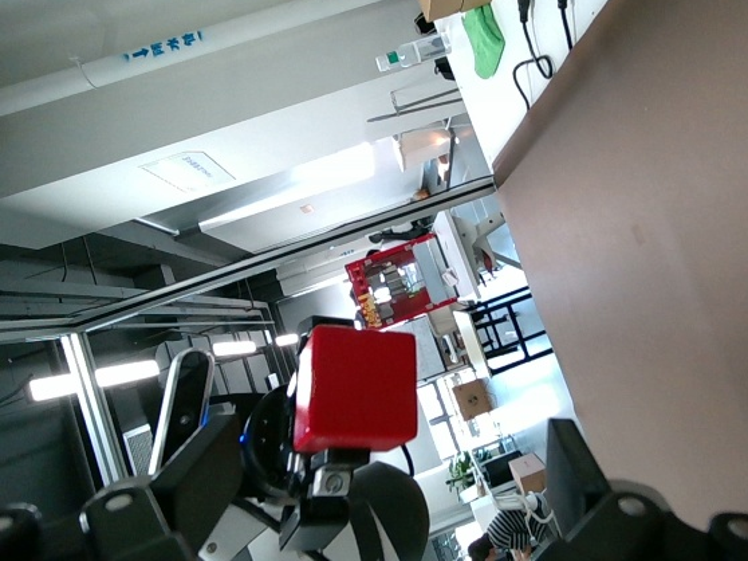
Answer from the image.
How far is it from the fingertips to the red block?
Approximately 0.04m.
